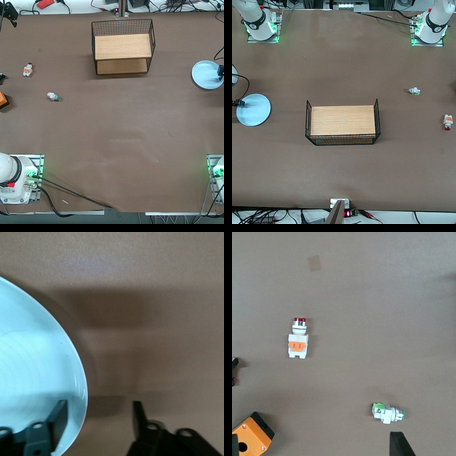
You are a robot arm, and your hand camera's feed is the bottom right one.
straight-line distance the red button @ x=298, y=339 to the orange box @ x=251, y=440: 0.220m.
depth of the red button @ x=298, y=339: 0.516m.
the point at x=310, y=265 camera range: 0.521m.
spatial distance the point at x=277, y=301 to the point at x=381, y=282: 0.220m.
